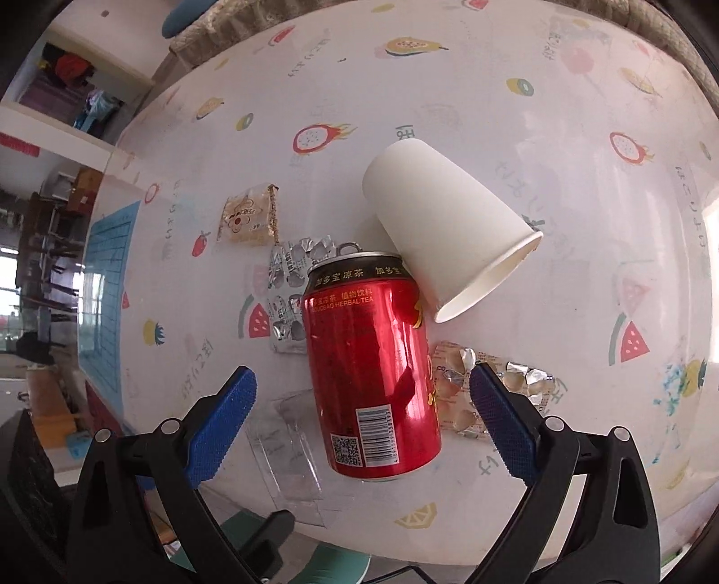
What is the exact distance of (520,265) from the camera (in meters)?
0.156

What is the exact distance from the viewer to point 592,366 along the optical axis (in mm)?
132

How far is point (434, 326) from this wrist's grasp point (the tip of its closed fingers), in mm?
62

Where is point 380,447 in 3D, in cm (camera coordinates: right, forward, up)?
(0.8, 10.8, -6.7)

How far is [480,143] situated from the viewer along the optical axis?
0.169 meters

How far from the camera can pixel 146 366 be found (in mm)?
263

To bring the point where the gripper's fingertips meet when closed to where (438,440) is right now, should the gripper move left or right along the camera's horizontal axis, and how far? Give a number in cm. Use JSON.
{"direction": "right", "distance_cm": 3.7}

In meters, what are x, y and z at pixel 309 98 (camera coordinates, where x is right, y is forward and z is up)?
(-0.053, 0.221, 0.195)

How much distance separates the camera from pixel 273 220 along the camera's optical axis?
205 millimetres

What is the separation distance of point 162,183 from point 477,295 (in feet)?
1.326

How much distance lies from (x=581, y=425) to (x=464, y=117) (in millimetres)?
243

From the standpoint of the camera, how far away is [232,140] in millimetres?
248

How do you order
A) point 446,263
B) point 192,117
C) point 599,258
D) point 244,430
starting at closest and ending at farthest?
point 446,263 < point 599,258 < point 244,430 < point 192,117

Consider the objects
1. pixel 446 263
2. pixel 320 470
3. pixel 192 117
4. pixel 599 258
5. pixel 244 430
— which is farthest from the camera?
pixel 192 117

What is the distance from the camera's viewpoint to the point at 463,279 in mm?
103

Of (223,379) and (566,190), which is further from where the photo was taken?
(223,379)

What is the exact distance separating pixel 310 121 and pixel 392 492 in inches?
12.49

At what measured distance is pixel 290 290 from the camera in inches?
7.80

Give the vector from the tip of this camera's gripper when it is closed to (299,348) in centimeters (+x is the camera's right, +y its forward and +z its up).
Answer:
(-4.8, 6.7, -0.3)

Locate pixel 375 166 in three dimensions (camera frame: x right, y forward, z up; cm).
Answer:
(0.7, 13.8, 6.9)

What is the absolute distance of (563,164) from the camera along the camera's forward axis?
0.148 meters

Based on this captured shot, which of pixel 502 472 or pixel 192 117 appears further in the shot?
pixel 192 117

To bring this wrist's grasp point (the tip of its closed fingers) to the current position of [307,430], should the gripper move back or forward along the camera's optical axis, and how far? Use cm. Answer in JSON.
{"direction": "forward", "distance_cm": 5.9}

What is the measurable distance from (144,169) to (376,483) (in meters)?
0.539

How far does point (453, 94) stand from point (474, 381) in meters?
0.219

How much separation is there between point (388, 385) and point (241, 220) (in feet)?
0.572

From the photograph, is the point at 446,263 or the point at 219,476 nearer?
the point at 446,263
